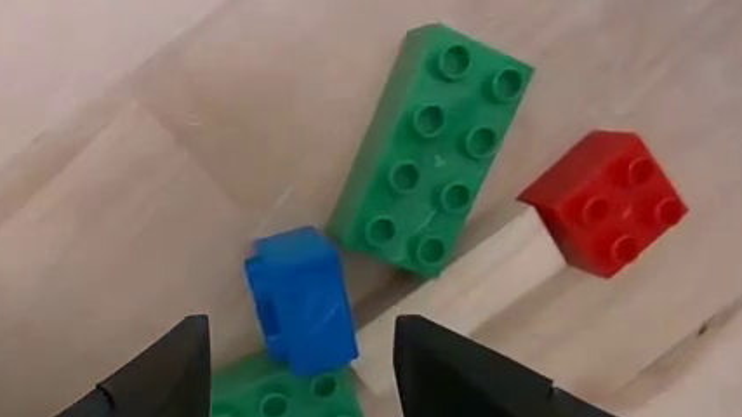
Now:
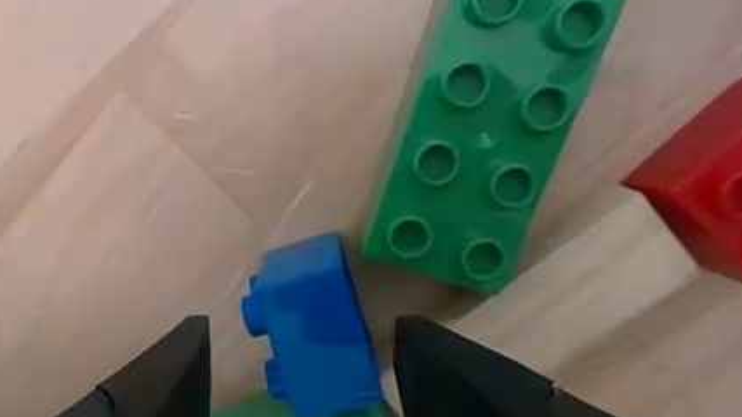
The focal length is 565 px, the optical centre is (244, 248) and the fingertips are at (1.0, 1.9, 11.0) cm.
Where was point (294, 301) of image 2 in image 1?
[297, 278]
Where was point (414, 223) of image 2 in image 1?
[386, 221]
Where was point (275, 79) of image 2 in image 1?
[272, 99]
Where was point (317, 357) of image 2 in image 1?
[309, 325]
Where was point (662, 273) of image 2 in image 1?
[542, 265]
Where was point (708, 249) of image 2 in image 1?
[572, 248]
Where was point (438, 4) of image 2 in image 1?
[407, 57]
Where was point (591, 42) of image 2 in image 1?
[513, 98]
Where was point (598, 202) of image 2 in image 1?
[504, 212]
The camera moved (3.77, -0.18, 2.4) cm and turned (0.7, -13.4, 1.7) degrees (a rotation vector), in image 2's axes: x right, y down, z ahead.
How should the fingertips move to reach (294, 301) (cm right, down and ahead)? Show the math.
Match in image 1: (297, 278)
Lens distortion: small
With the camera's turn undone = (297, 278) rotated by (-0.7, 13.4, -1.7) degrees = (437, 283)
Shift in x = 437 - 294 = 143 px
Pixels from centre = 437 - 244 = 193 px
Depth = (focal length * move right - pixels from centre * move ahead) / shift = (565 * 3.77 - 193 * 2.4) / 143 = (2130.05 - 463.2) / 143 = 1666.85 / 143 = 11.7 cm
Right of the camera = (x - centre x) * depth / focal length = (294 - 244) * 11.7 / 565 = 1.0 cm
Down from the camera = (y - centre y) * depth / focal length = (301 - 248) * 11.7 / 565 = 1.1 cm
From the fingertips = (right, down, depth) - fingertips = (1.0, 1.1, 11.7) - (1.0, 1.9, 11.0) = (0.0, -0.8, 0.7) cm
If I closed now, would that point be between the fingertips? maybe
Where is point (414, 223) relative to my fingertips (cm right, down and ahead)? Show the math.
Match in image 1: (386, 221)
Lens distortion: small
With the camera's turn undone = (386, 221) rotated by (-0.7, 13.4, -1.7) degrees = (537, 219)
Shift in x = 537 - 414 = 123 px
Pixels from centre = 537 - 244 = 293 px
Depth = (focal length * move right - pixels from centre * move ahead) / shift = (565 * 3.77 - 293 * 2.4) / 123 = (2130.05 - 703.2) / 123 = 1426.85 / 123 = 11.6 cm
Right of the camera = (x - centre x) * depth / focal length = (414 - 244) * 11.6 / 565 = 3.5 cm
Down from the camera = (y - centre y) * depth / focal length = (223 - 248) * 11.6 / 565 = -0.5 cm
From the fingertips = (right, down, depth) - fingertips = (3.5, -0.5, 11.6) - (1.0, 1.9, 11.0) = (2.5, -2.4, 0.6) cm
If I closed now, would that point be between the fingertips? no
